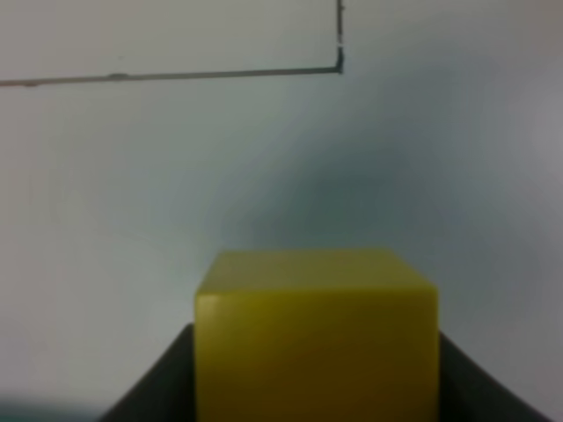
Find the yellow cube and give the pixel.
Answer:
(318, 334)

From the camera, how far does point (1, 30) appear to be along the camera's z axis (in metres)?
0.243

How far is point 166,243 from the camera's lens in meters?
0.241

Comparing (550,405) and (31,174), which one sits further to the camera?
(31,174)

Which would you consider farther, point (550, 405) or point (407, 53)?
point (407, 53)

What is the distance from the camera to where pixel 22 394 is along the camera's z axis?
0.794 ft

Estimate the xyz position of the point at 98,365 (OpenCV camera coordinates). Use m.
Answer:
(-0.033, 0.028, 0.097)

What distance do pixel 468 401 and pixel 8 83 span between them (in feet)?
0.752

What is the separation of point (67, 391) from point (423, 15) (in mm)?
211

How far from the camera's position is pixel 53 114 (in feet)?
0.797

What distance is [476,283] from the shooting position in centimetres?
23.5

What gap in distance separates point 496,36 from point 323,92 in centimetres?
7.9

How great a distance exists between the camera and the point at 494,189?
0.235m

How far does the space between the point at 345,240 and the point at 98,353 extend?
0.150m

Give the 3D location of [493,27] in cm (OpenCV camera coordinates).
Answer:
(9.1, -8.0, 23.5)

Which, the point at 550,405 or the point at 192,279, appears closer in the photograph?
the point at 550,405

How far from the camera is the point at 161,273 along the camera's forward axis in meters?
0.241

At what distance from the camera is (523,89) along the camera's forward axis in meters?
0.235
